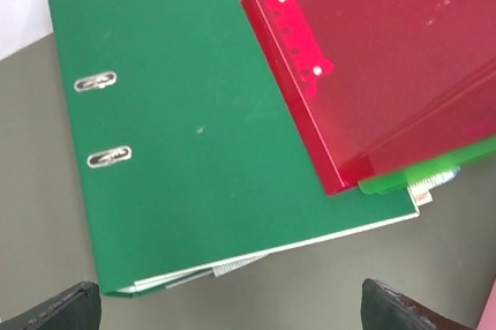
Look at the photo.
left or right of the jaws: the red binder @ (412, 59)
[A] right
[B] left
A
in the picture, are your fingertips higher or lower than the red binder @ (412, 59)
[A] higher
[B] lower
B
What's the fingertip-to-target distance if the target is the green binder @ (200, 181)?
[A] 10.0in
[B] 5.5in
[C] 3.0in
A
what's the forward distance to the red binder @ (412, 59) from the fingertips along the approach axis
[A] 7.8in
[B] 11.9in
B
